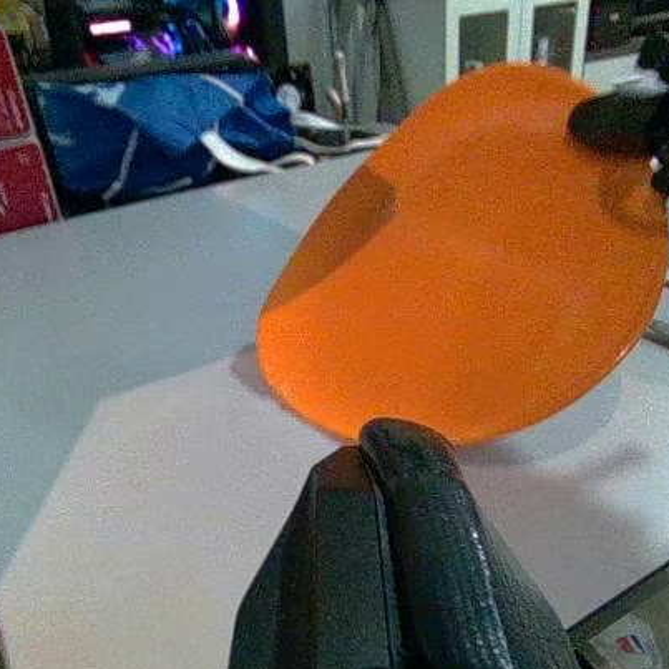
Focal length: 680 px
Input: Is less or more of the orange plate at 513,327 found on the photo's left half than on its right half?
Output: less
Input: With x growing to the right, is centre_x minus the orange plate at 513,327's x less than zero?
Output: yes
